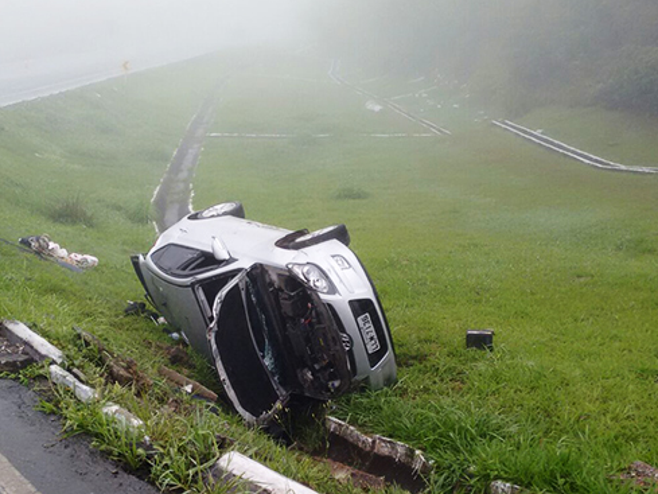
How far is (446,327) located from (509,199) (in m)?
11.8

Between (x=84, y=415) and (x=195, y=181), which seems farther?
(x=195, y=181)

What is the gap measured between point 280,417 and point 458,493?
207cm

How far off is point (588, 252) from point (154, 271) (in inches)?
345

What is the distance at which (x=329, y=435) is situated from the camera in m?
6.75

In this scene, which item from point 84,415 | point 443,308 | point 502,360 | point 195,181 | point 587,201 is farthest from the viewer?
point 195,181

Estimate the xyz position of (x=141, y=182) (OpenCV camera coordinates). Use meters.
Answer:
(-6.62, -2.29, 23.97)

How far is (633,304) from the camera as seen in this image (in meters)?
9.93

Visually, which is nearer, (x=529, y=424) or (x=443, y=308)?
(x=529, y=424)

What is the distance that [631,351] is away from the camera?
8180 mm

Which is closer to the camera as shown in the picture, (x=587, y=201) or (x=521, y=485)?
(x=521, y=485)

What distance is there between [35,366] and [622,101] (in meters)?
30.4

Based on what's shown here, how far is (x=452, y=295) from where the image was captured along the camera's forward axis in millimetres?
10781

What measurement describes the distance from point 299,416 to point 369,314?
1259 millimetres

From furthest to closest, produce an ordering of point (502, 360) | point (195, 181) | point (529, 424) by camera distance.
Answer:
point (195, 181)
point (502, 360)
point (529, 424)

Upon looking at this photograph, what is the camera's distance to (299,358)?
7150 mm

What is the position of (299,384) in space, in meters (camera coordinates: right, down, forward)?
(-0.31, 1.40, 7.07)

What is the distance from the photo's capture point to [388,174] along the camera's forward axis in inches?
997

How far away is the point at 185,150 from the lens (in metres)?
31.8

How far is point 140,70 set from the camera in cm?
5420

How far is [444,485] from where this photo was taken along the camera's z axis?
562 cm

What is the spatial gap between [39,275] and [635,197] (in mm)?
15458

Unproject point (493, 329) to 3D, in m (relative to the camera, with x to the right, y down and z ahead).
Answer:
(2.11, 1.06, 9.12)
